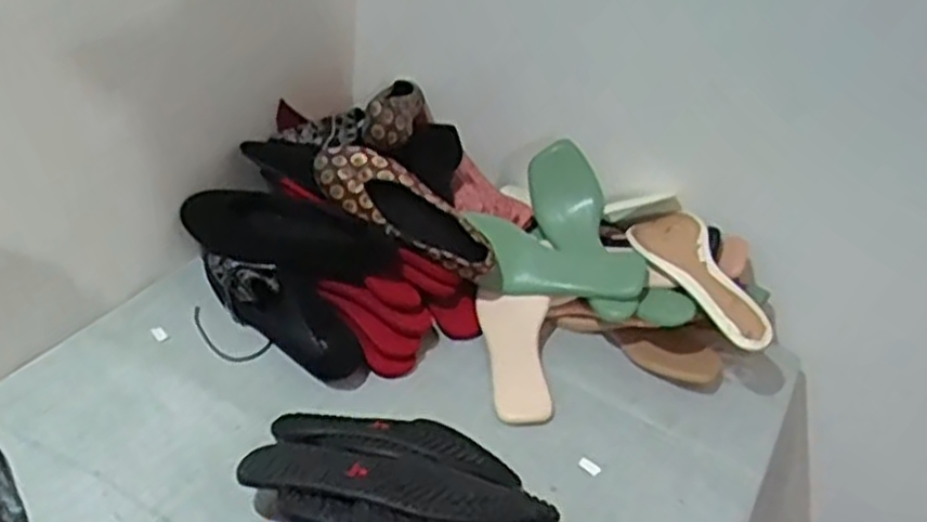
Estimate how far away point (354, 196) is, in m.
0.89
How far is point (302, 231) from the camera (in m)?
0.90
